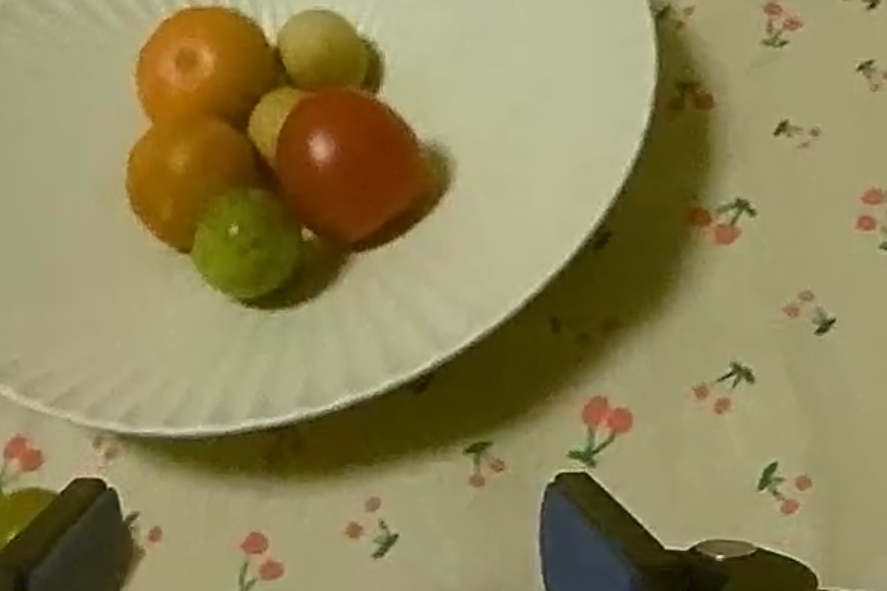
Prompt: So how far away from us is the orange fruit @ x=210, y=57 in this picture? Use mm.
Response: It's 315 millimeters away.

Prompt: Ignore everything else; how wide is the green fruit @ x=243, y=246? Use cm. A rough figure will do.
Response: Around 3 centimeters, I'd say.

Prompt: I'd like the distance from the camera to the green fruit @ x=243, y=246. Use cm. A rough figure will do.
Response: It's about 27 centimeters away.

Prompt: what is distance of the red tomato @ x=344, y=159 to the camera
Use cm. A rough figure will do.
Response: The depth is 28 centimeters.

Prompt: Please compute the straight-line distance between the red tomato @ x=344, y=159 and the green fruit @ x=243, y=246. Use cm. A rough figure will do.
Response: I'd say 3 centimeters.

